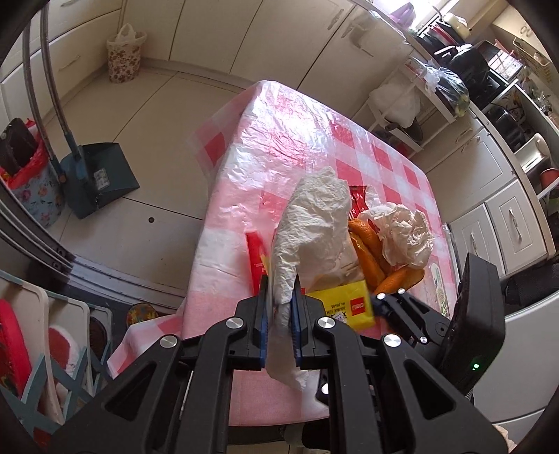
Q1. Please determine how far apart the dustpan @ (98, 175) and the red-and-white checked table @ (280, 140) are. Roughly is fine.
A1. About 65 centimeters

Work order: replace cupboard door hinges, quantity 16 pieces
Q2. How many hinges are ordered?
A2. 16 pieces

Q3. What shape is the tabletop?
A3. a long rectangle

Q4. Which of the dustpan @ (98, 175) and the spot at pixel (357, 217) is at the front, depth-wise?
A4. The spot at pixel (357, 217)

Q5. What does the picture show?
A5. A black gripper hangs over a cluttered table with a checked cover, in a room with pale cupboards and a tiled floor.

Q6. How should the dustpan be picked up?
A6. Grip it by its long handle and keep the pan level so nothing spills.

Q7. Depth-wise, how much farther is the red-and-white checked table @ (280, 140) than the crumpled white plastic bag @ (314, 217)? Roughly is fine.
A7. About 17 centimeters

